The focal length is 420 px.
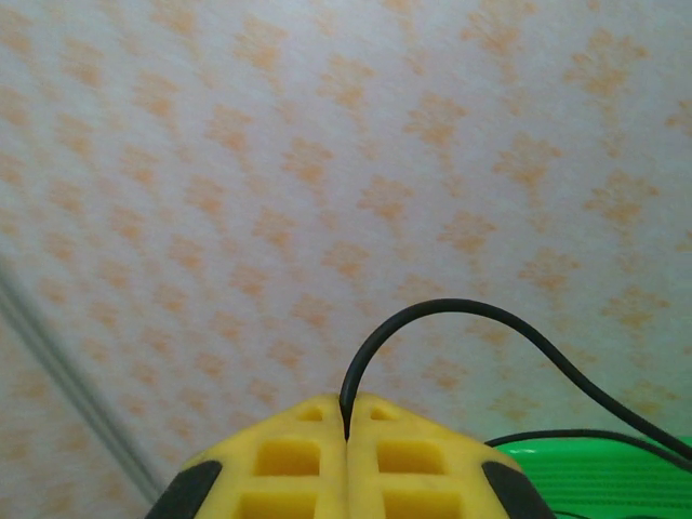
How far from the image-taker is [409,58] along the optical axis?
38.5 cm

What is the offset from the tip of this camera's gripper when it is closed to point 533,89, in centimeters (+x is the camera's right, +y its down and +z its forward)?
(16.1, -18.2, 27.5)

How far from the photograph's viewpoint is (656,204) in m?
0.383

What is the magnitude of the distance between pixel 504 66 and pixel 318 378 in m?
0.454

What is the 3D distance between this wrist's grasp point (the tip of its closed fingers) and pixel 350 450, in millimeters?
27

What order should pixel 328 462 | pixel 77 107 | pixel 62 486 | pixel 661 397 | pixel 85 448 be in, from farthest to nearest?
pixel 85 448
pixel 62 486
pixel 77 107
pixel 661 397
pixel 328 462

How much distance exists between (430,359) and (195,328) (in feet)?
1.133

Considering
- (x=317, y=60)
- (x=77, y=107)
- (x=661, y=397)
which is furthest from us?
(x=77, y=107)

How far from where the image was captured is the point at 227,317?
1.959 feet

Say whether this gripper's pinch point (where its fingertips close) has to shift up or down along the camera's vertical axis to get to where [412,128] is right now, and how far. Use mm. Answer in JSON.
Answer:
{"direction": "up", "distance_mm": 160}

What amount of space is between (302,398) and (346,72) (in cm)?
45.6

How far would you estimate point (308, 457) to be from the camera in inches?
2.79

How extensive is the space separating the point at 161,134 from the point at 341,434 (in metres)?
0.504

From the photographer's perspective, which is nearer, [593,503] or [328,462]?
[328,462]

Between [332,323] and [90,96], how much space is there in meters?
0.400

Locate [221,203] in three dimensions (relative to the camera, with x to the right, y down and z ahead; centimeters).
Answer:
(-15.7, -6.3, 51.3)

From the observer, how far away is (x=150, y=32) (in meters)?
0.439

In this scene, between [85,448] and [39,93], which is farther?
[85,448]

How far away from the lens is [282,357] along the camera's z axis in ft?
1.982

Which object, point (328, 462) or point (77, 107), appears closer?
point (328, 462)

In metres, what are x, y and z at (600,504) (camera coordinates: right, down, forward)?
(0.315, 0.312, 0.526)

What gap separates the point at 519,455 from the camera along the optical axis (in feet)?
1.782

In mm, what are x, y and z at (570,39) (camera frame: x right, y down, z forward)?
(181, -178, 345)

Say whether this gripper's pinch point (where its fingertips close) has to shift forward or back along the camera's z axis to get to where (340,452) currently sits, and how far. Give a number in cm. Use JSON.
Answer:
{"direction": "back", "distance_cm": 2.7}

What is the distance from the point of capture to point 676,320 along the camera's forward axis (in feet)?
1.401

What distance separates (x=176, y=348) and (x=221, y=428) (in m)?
0.171

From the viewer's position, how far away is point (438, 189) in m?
0.433
